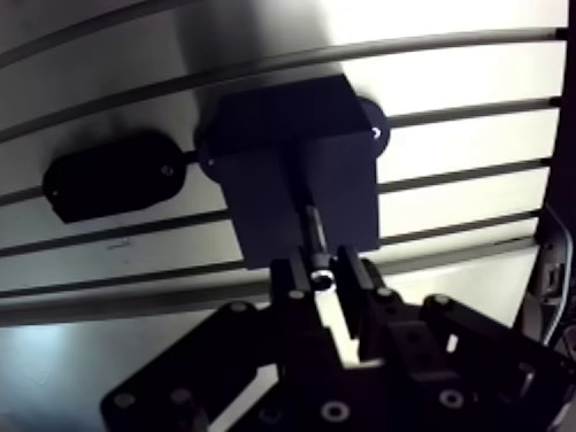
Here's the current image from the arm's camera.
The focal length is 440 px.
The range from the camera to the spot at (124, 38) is 22 centimeters.
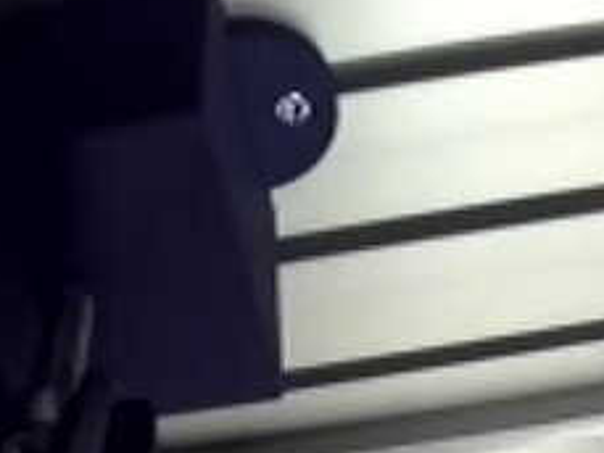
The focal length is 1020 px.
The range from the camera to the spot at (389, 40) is 25 centimeters.
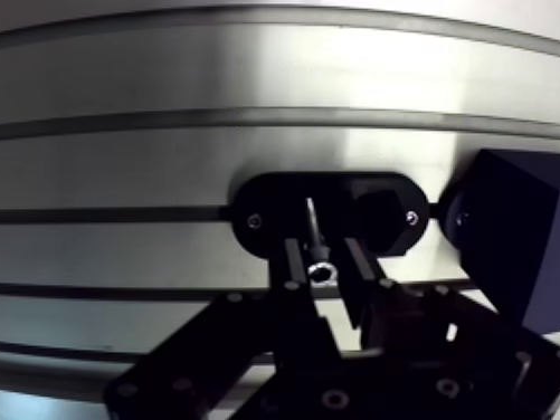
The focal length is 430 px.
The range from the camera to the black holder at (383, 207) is 21 centimeters.
